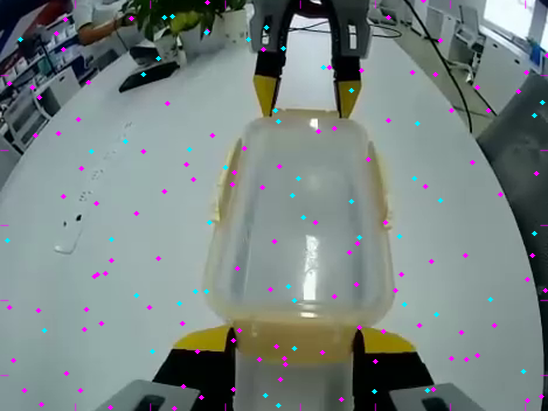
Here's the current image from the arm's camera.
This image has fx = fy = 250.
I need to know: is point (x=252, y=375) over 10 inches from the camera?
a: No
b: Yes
a
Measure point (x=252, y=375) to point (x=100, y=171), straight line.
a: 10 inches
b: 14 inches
b
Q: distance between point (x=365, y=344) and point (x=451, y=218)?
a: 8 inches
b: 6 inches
a
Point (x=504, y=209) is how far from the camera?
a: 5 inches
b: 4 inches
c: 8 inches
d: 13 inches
c
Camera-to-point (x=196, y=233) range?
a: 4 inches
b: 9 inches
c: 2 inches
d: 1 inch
b
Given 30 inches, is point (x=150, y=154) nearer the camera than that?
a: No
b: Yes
b
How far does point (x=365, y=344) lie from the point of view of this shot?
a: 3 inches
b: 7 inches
a
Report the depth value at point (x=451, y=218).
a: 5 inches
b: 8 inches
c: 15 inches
b
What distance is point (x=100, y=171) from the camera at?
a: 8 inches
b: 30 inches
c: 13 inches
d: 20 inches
c
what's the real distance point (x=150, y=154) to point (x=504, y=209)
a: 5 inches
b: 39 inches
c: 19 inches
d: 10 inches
c
